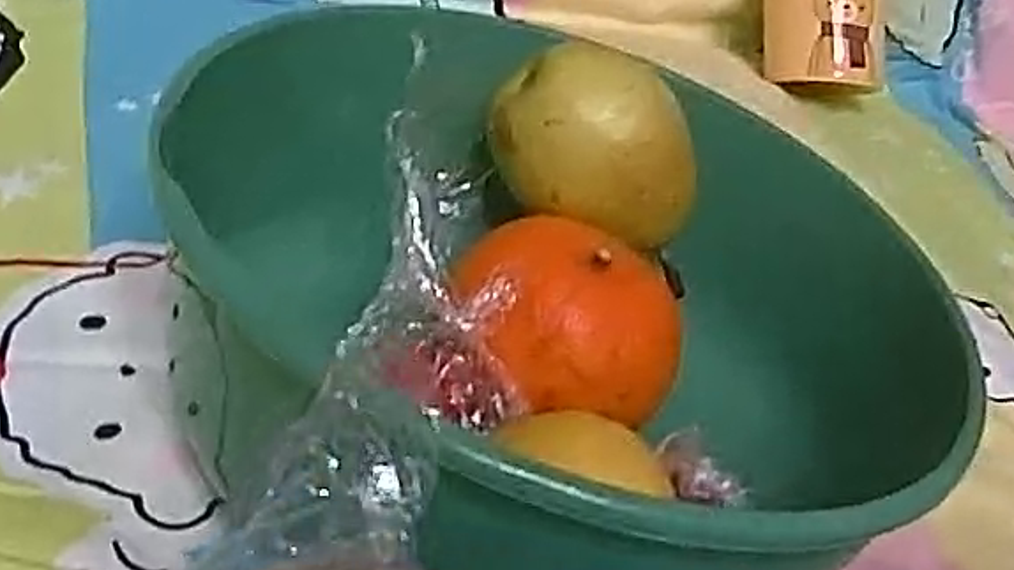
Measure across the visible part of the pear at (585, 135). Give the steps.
Physical span ≈ 6.1 cm
Endpoints: (492, 102), (696, 176)
Span in the image = sqrt((696 - 492)^2 + (176 - 102)^2) = 217 px
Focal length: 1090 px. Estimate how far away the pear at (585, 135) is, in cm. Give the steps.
Depth = focal length * physical span / span in the image = 1090 * 6.1 / 217 = 30.6 cm
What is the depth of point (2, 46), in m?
0.382
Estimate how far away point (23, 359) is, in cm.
26.8
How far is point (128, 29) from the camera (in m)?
0.414
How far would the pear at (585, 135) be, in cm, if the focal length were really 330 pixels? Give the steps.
Depth = focal length * physical span / span in the image = 330 * 6.1 / 217 = 9.3 cm
